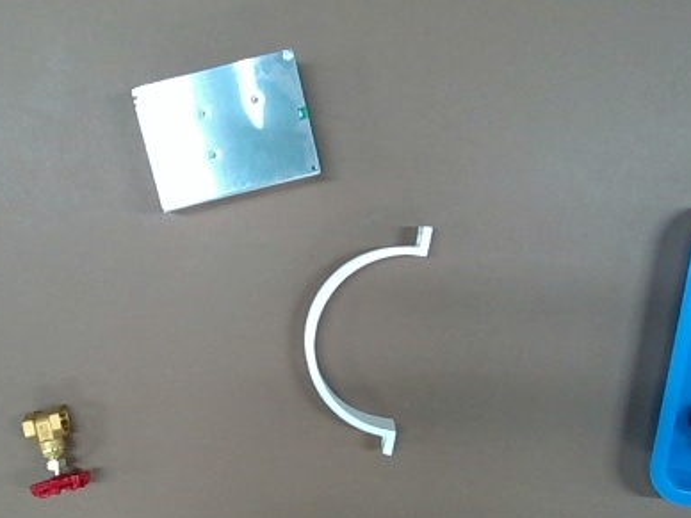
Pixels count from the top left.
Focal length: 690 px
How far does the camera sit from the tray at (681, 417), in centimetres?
roughly 64.8 cm
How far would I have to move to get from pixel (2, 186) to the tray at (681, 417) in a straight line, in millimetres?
roughly 634 mm
